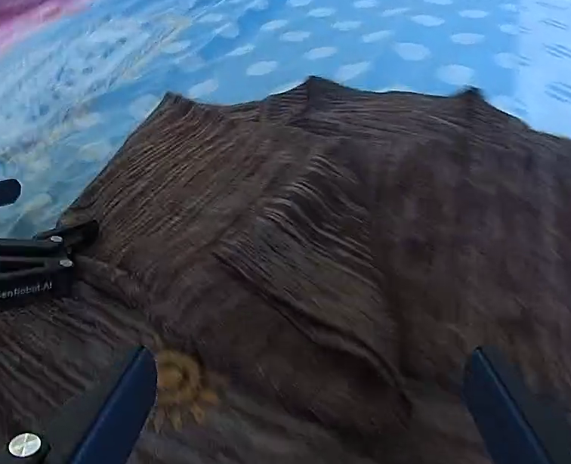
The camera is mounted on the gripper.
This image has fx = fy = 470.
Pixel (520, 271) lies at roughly 19.1 cm from the camera.
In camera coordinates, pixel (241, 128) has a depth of 32.3 cm.
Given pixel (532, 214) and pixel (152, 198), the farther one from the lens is pixel (152, 198).
